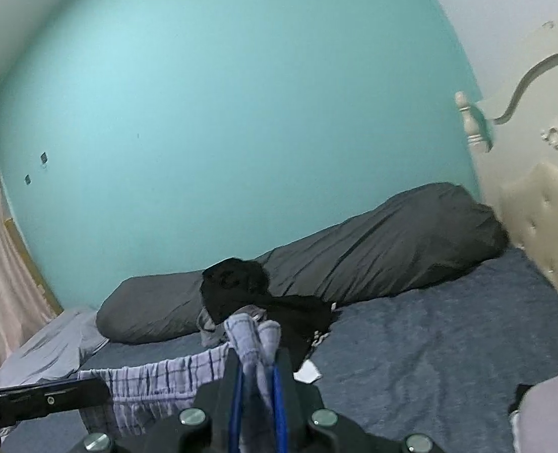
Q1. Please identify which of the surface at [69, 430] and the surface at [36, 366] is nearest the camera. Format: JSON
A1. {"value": "surface at [69, 430]"}

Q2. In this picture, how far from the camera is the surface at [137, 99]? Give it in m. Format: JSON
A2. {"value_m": 1.32}

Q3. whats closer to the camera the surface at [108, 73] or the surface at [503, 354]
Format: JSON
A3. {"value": "surface at [503, 354]"}

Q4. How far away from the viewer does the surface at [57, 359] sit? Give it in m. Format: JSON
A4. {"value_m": 1.21}

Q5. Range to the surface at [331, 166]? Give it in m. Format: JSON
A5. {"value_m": 1.21}

